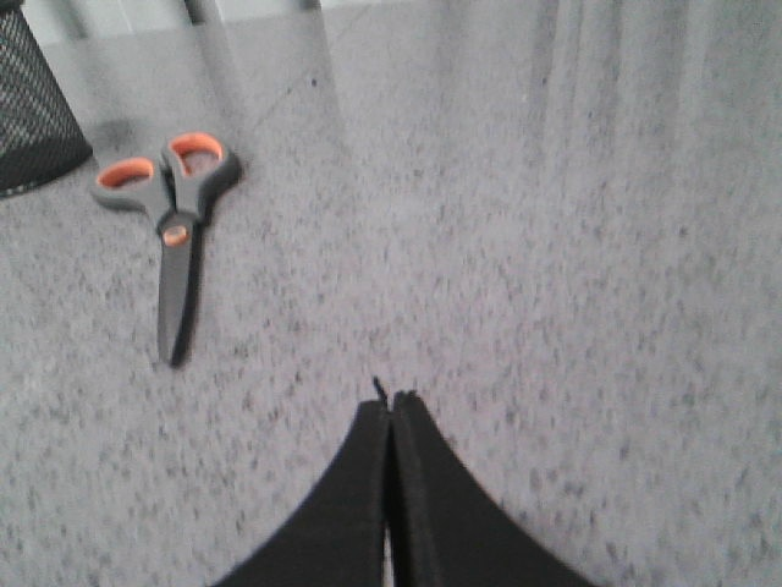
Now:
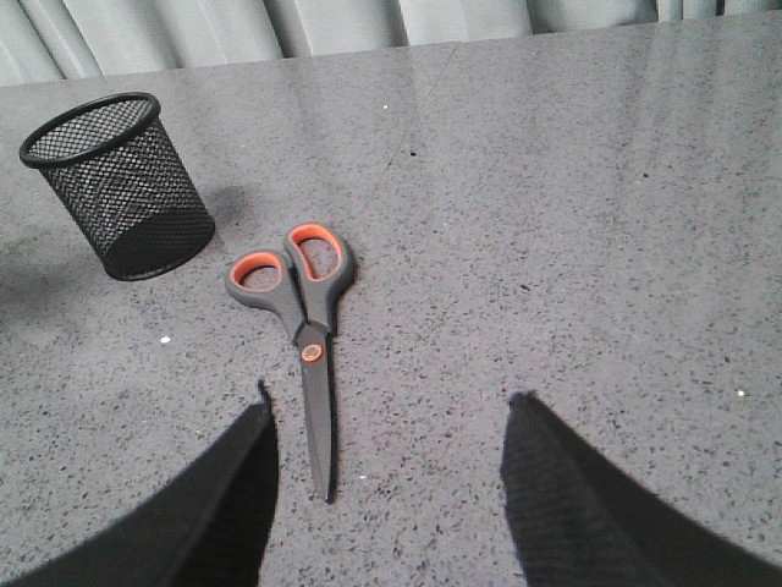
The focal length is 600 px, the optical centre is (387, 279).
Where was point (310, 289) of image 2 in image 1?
[183, 183]
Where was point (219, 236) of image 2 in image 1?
[94, 159]
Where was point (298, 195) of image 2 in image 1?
[188, 121]
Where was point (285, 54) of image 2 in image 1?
[194, 22]
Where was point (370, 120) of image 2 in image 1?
[274, 62]
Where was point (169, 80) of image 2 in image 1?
[69, 47]
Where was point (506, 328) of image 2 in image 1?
[394, 204]
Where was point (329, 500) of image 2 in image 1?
[174, 364]
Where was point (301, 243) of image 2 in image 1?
[183, 157]
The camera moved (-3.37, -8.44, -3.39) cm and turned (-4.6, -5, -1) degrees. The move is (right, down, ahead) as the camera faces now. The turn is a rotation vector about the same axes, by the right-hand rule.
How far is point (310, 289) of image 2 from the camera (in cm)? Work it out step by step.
Same point in image 1: (183, 183)
Lens distortion: small
With the camera's turn undone = (183, 183) rotated by (4.6, 5, 1) degrees = (239, 133)
Shift in y = 133 - 289 = -156 px
Pixels from centre = 133 - 279 = -146 px
Depth = (focal length · move down - pixels from centre · move ahead) / shift = (600 · (-8.44) - (-146) · (-3.39)) / (-156) = (-5064 - 494.94) / (-156) = -5558.94 / (-156) = 35.6 cm
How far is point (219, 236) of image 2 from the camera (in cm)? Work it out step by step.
Same point in image 1: (94, 159)
Lens distortion: small
With the camera's turn undone = (94, 159) rotated by (4.6, 5, 1) degrees = (154, 109)
Shift in y = 109 - 236 = -127 px
Pixels from centre = 109 - 279 = -170 px
Depth = (focal length · move down - pixels from centre · move ahead) / shift = (600 · (-8.44) - (-170) · (-3.39)) / (-127) = (-5064 - 576.3) / (-127) = -5640.3 / (-127) = 44.4 cm
